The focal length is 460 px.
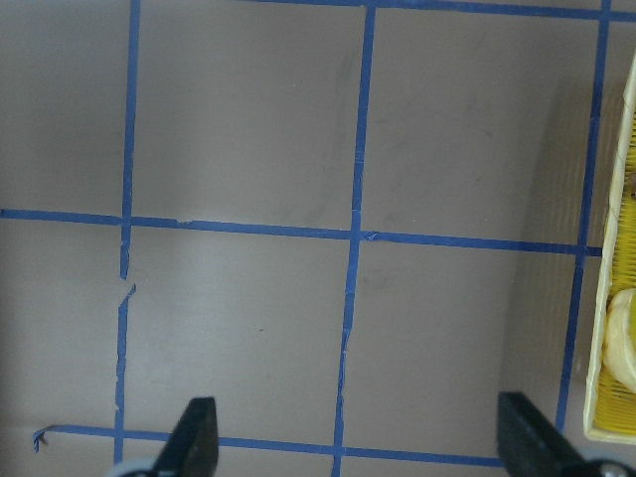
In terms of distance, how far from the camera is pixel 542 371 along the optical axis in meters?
0.496

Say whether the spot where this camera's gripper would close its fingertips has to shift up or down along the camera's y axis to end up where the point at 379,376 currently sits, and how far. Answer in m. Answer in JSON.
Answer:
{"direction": "down", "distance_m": 0.090}

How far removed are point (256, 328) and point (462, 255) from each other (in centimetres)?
23.4

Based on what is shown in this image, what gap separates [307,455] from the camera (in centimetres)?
51.0

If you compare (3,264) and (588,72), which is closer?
(588,72)

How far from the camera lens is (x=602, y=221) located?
48.1 cm

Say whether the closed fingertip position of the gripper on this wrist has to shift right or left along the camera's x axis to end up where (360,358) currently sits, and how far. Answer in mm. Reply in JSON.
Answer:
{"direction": "right", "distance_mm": 32}

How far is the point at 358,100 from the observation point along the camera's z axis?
1.570ft

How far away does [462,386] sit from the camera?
0.499m

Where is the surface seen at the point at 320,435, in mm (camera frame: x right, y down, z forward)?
(2, 216, 508)

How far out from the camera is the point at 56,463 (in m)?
0.519

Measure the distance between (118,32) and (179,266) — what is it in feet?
0.832

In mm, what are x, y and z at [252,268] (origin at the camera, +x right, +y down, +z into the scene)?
(-71, 31, 496)

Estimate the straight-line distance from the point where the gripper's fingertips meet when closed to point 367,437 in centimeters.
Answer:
38.4

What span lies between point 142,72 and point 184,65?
45 millimetres

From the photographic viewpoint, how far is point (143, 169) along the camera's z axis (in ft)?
1.611

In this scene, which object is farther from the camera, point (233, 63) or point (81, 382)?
point (81, 382)

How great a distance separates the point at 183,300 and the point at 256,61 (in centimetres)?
26.6

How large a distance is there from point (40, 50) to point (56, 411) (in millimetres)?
395

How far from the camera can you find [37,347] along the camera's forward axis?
20.06 inches

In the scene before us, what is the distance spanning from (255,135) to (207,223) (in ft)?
0.349

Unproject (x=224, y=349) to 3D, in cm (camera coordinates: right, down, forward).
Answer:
(-10.4, 11.9, 50.4)

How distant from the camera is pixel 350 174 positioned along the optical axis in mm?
485

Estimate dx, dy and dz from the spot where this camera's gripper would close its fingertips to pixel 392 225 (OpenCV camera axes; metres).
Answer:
(0.065, -0.074, 0.327)
